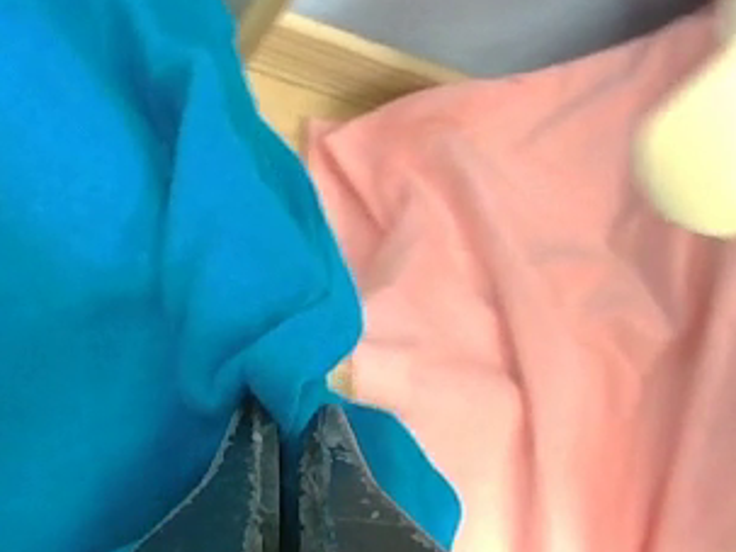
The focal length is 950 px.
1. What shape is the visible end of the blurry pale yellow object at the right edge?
Rounded
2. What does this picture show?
A dark gripper pinches a piece of bright blue fabric, with a wrinkled pink cloth lying beside it on a light wooden surface.
3. Distance to the point at 642,370 exceeds distance to the point at 13,414 by how much?
about 16 in
4. depth from camera for the point at 37,210
about 6 in
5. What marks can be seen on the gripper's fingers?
Pale scuffs and scratches
